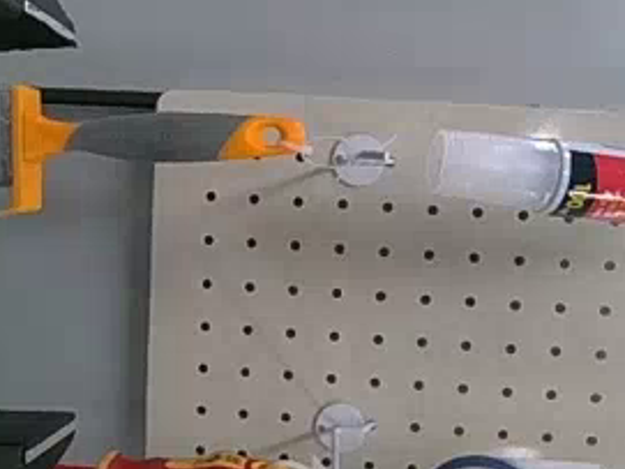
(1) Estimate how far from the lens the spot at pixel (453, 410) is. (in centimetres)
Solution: Approx. 33cm.
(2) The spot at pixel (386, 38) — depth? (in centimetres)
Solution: Approx. 35cm.
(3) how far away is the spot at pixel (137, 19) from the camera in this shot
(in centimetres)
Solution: Approx. 36cm.
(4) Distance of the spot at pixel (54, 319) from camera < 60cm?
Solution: Yes.
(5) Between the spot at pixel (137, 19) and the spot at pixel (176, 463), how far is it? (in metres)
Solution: Approx. 0.29m.
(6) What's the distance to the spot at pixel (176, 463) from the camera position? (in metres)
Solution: Approx. 0.26m.
